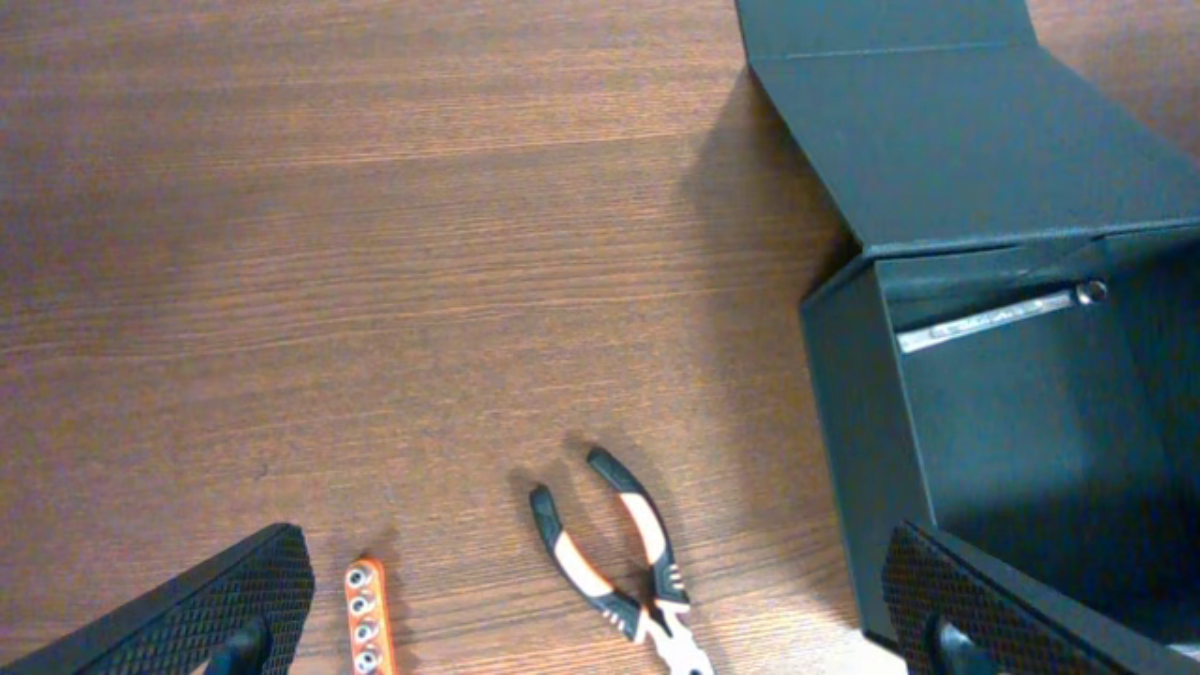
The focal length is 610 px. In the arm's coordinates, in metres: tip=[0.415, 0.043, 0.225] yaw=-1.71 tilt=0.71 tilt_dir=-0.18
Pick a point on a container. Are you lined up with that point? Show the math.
Container: at (1050, 450)
Spot straight below the gripper: (581, 513)
Offset right in the picture ≈ 0.267 m
Offset up in the picture ≈ 0.035 m
Picture right, in the arm's axes = (cos(yaw), sin(yaw)) = (cos(-1.71), sin(-1.71)) = (-0.139, -0.990)
Picture up, in the arm's axes = (-sin(yaw), cos(yaw)) = (0.990, -0.139)
Move = offset right * picture right + offset up * picture up = 0.267 * (-0.139, -0.990) + 0.035 * (0.990, -0.139) = (-0.002, -0.269) m
New position = tip + move = (0.415, 0.043) + (-0.002, -0.269) = (0.413, -0.226) m
Distance to move = sqrt((-0.002)^2 + (-0.269)^2) = 0.269 m
Lined up (within 0.02 m)? 0.269 >= 0.02, so no
